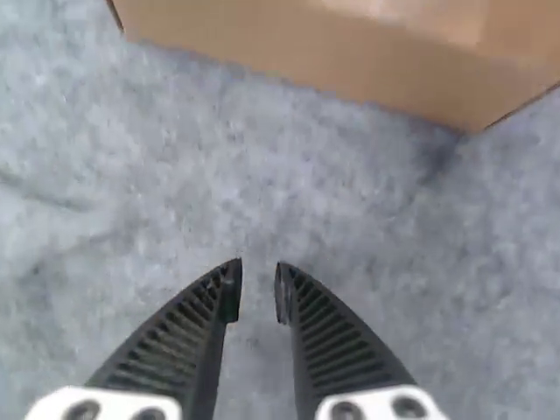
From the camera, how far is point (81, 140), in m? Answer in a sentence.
Measured from the camera, point (81, 140) is 0.147 metres away.
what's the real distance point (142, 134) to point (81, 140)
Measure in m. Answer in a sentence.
Point (81, 140) lies at a distance from point (142, 134) of about 0.022 metres.
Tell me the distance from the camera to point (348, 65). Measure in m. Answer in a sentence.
The distance from the camera to point (348, 65) comes out to 0.141 metres.
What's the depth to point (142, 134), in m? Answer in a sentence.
Point (142, 134) lies at roughly 0.150 metres from the camera.
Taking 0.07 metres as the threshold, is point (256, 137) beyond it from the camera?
yes
